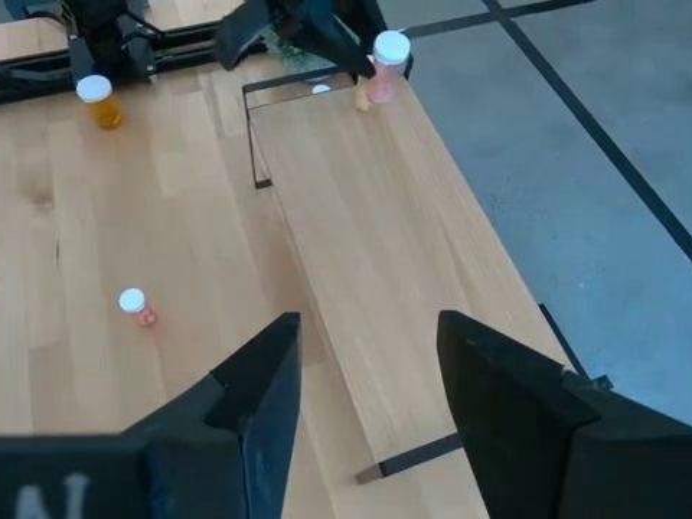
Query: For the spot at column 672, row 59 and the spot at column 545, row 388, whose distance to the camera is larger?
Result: The spot at column 672, row 59, by depth.
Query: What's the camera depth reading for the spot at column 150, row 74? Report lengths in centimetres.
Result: It's 72.0 cm away.
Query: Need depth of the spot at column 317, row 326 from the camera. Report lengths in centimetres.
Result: It's roughly 57.6 cm from the lens.
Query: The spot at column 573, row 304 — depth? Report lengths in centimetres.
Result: The camera is 150.6 cm from the spot at column 573, row 304.
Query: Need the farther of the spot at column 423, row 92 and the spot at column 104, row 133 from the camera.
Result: The spot at column 423, row 92.
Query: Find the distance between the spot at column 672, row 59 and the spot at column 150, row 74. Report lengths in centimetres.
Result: About 232.4 cm, straight-line.
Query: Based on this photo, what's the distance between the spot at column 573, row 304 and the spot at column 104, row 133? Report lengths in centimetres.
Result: About 141.1 cm.
